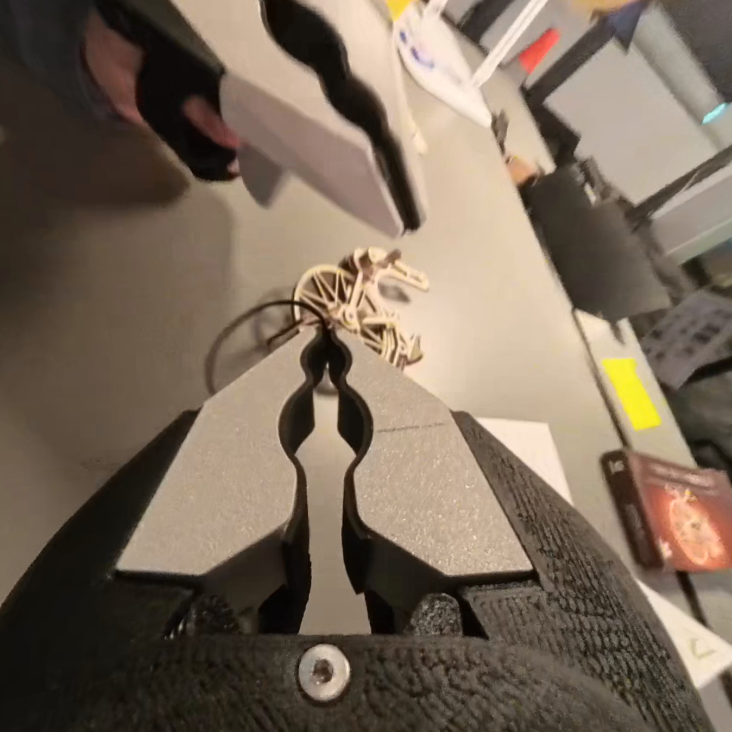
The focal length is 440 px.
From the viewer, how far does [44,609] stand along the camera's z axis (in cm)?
5.6

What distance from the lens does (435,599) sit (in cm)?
6.1

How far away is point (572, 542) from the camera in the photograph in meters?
0.07

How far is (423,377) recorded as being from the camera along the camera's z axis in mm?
289

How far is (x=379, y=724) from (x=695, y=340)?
2.54 metres

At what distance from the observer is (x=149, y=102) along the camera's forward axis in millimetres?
141

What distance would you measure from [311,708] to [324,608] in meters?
0.15

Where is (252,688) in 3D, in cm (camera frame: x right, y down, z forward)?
(-1.3, 3.6, 4.7)

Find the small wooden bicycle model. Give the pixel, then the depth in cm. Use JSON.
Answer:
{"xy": [357, 300], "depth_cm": 24.6}

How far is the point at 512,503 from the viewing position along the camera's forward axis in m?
0.08

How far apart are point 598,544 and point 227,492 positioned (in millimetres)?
61

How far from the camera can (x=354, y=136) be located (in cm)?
12.3

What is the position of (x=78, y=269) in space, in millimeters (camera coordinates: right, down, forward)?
(-120, -39, 172)

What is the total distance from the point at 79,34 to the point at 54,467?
0.561 ft

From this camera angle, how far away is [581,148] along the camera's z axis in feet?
12.70

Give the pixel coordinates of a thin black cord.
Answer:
(278, 304)
